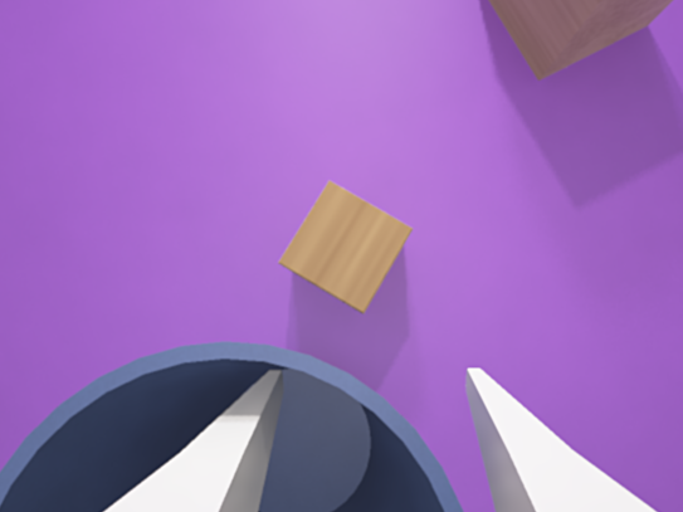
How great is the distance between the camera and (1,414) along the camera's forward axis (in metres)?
0.187

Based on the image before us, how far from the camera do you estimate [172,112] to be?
20.0 centimetres

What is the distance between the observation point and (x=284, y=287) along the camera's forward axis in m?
0.189

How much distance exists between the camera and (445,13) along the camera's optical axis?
0.201m

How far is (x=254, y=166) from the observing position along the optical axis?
19.6 centimetres

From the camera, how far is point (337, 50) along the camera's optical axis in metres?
0.201

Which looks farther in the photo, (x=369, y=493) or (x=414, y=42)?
(x=414, y=42)

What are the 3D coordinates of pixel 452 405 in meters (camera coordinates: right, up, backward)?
(0.044, -0.060, -0.180)

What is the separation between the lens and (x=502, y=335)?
18.3 cm

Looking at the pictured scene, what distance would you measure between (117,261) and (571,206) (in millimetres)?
192

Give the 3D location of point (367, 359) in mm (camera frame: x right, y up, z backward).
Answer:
(11, -42, -184)

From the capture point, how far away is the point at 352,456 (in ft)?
0.576

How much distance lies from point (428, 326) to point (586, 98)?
4.83 inches

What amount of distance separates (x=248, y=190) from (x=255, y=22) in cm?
7.8

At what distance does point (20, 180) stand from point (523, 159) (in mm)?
215

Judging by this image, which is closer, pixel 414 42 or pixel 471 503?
pixel 471 503
